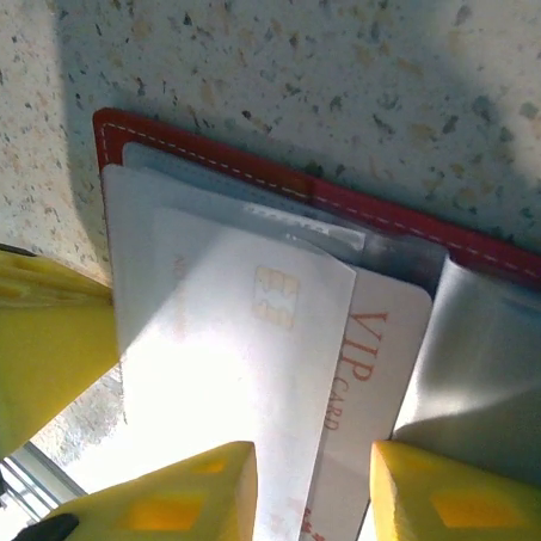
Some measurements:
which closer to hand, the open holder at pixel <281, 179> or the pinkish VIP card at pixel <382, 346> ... the pinkish VIP card
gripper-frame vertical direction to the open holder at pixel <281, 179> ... up
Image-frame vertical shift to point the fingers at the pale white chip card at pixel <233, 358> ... up
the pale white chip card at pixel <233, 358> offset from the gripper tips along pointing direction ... 0.7 in
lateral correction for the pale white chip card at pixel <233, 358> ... left
